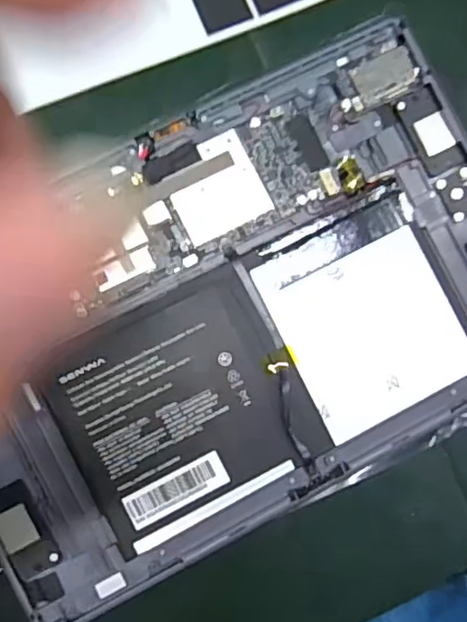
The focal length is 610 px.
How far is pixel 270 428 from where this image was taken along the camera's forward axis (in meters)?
0.253

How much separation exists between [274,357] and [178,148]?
98mm

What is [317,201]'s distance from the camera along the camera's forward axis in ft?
0.883

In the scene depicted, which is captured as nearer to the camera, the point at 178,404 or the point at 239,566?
the point at 178,404

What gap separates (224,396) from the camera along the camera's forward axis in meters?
0.253

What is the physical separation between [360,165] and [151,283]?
0.105m

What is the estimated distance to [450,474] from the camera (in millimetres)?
287

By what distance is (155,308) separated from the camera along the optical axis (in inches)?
10.03

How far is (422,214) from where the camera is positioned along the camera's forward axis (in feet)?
0.899

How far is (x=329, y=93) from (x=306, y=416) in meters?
0.141

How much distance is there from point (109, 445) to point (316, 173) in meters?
0.146

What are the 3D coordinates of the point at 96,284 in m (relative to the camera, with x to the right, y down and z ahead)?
(-0.058, -0.010, 0.253)

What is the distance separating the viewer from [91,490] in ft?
0.793

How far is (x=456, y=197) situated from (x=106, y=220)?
153 mm

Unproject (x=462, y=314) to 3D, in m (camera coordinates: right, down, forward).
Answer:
(0.099, 0.003, 0.270)

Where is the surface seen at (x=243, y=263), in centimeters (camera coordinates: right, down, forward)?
(0.4, -1.9, 26.1)

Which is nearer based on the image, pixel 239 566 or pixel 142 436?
pixel 142 436

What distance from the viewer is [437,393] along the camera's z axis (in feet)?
0.865

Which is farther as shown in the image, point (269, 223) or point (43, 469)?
point (269, 223)

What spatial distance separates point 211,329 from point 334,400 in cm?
6.0

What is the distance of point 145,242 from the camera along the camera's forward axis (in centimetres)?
25.7
